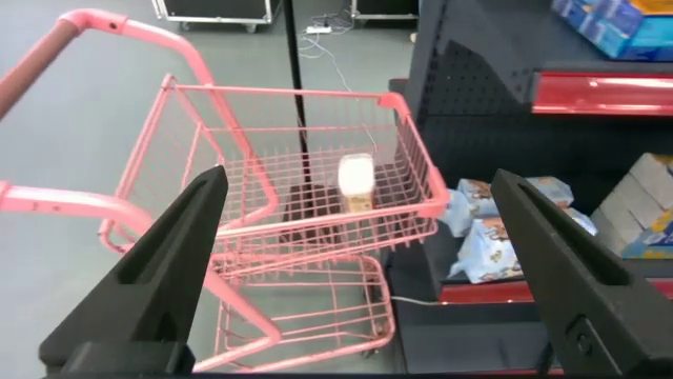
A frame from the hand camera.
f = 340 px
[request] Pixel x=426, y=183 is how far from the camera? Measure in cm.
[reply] 61.8
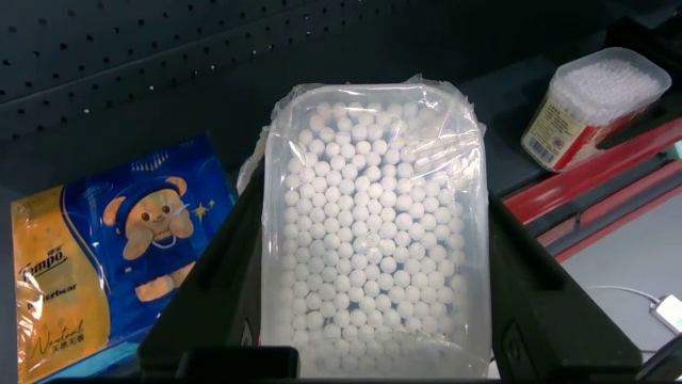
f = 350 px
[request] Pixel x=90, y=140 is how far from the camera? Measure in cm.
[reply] 38.3
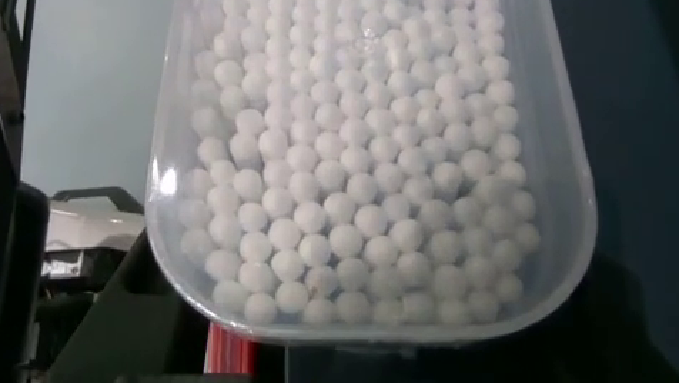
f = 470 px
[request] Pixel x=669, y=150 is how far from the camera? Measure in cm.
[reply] 15.6
